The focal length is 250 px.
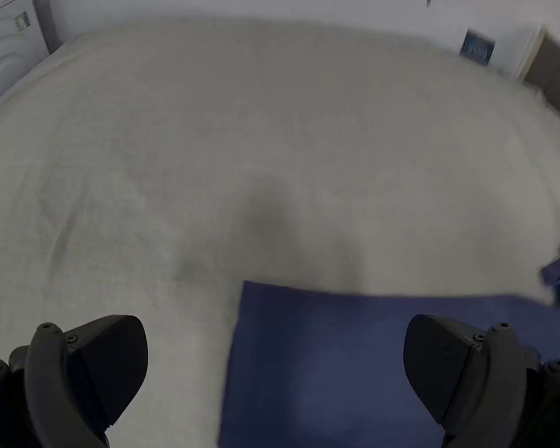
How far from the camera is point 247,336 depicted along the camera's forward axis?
0.182m

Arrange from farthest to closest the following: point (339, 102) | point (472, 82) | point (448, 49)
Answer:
point (448, 49) > point (472, 82) > point (339, 102)

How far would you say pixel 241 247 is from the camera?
219 mm

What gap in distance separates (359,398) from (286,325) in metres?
0.086

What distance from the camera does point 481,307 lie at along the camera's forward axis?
0.630ft

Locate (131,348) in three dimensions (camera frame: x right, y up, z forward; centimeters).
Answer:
(-5.5, -4.8, 7.6)

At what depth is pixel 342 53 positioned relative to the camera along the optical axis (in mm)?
456

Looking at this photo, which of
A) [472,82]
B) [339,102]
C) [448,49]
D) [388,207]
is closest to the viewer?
[388,207]

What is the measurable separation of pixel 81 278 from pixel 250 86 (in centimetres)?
34.8

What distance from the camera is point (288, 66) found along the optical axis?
1.295 feet

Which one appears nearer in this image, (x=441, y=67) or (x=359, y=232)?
(x=359, y=232)

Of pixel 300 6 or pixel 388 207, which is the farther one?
pixel 300 6

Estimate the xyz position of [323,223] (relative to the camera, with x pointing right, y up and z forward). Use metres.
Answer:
(0.041, 0.000, 0.235)

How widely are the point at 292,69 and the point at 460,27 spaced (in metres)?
0.880

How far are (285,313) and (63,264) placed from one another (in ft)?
0.747

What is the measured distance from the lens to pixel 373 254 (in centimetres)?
22.2

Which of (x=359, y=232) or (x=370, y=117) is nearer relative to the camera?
(x=359, y=232)

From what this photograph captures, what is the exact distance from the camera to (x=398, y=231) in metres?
0.236

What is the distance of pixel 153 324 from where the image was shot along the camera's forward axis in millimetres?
180

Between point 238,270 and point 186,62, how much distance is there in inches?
16.68

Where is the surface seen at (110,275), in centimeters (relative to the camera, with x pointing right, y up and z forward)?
(-15.6, -5.2, 19.4)

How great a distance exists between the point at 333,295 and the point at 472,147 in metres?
0.347

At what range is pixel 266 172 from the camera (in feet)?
0.857
